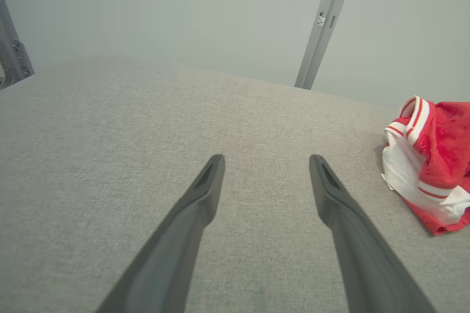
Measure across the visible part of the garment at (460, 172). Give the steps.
Actual size ≈ 14.5 cm
Edge pixels: (460, 102), (460, 228)
Size in pixels = 228 − 102 = 126 px
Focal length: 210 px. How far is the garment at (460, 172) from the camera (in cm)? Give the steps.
Depth = focal length × actual size / size in pixels = 210 × 14.5 / 126 = 24.2 cm
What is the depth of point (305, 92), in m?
0.436
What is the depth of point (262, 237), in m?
0.179
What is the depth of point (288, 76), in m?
0.747
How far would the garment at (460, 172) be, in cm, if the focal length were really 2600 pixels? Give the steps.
Depth = focal length × actual size / size in pixels = 2600 × 14.5 / 126 = 299.2 cm
